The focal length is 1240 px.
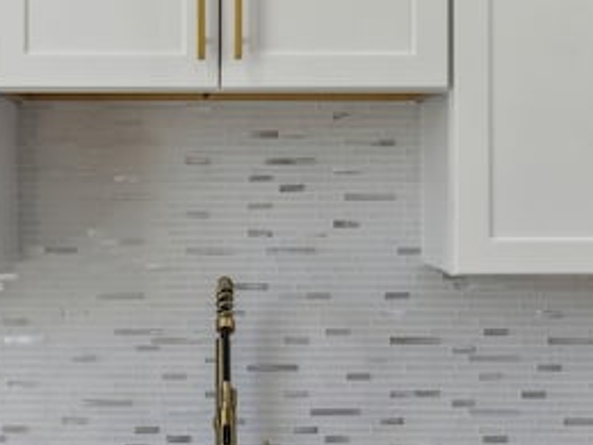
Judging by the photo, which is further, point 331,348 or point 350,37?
point 331,348

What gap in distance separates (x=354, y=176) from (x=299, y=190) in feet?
0.34

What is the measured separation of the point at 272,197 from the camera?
88.7 inches

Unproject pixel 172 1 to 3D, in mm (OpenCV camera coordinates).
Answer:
(-193, -345, 1909)

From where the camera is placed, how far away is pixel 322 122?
7.40ft

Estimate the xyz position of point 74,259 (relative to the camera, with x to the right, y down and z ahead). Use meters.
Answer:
(-0.40, 0.07, 2.23)

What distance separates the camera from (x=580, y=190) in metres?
1.96

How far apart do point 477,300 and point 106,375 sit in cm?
69

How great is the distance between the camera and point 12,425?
7.31 feet

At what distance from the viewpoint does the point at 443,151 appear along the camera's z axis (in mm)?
2026

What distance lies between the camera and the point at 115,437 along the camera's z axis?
225 centimetres

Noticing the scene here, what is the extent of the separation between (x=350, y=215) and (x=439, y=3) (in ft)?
1.58

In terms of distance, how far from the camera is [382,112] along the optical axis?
2.26 m

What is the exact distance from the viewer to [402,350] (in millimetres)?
2281

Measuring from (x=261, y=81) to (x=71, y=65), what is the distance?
0.30 meters

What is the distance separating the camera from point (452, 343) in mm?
2286

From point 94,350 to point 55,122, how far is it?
16.5 inches

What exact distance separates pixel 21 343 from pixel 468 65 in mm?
940

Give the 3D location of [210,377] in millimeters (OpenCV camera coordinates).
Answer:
(-156, 282, 2257)
